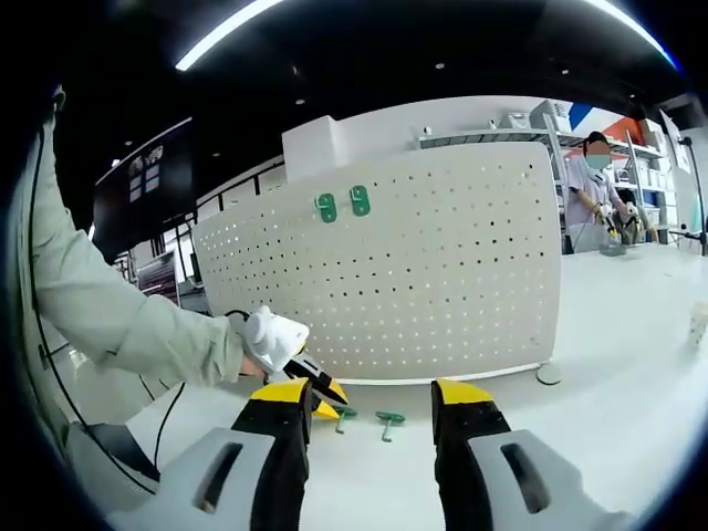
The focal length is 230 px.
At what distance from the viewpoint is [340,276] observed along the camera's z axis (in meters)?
0.36

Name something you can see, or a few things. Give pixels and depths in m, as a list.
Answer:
- pegboard (443, 266): 0.318 m

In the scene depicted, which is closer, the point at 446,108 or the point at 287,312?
the point at 287,312

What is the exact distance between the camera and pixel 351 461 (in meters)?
0.23

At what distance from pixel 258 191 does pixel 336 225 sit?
13.714ft

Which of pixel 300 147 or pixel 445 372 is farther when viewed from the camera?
pixel 300 147

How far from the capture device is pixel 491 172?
0.879ft

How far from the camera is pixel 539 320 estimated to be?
29.5cm

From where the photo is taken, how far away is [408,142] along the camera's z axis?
254.1 cm

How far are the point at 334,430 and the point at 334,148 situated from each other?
9.438ft

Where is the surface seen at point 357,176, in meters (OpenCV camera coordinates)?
(-0.013, -0.136, 0.316)

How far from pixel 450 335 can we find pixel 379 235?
188mm

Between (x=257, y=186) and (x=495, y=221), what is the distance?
4.36 m

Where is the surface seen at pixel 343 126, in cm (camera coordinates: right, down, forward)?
(-31.8, -194.9, 270.4)

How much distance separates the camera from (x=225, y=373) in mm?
248

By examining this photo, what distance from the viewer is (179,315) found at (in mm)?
223

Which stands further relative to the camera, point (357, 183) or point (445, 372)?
point (445, 372)

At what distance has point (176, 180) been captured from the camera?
48.9 cm
